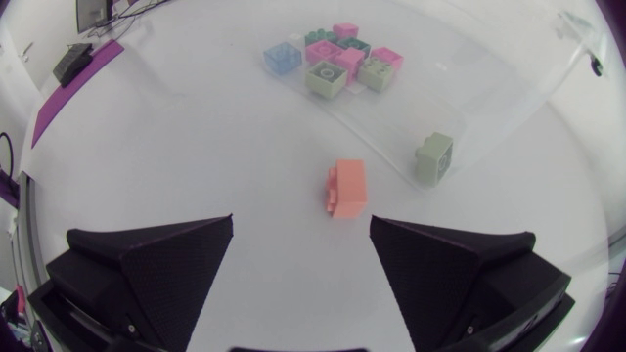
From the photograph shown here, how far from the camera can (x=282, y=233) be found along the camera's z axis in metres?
0.152

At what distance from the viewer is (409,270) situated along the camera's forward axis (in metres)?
0.067

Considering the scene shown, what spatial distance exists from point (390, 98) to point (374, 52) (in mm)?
61

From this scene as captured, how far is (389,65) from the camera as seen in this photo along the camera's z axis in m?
0.221

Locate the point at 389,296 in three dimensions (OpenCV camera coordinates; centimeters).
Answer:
(5.9, 9.2, 12.7)

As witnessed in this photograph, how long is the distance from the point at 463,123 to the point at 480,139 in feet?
0.097

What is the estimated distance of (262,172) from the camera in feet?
0.582

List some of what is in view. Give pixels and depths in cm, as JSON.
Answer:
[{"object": "orange brick", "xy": [347, 189], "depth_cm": 13.7}, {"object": "counter", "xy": [197, 147], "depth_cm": 19.0}]

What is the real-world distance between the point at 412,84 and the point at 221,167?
23.8 centimetres

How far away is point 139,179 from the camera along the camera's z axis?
0.171 m

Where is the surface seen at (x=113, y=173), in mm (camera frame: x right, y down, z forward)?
(-204, 9, 174)

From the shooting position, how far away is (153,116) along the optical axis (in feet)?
0.699

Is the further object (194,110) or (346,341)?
(194,110)

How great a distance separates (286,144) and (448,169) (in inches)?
6.09

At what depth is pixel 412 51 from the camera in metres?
0.291

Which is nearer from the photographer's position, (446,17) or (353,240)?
(353,240)

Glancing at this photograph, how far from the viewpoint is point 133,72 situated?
273 millimetres
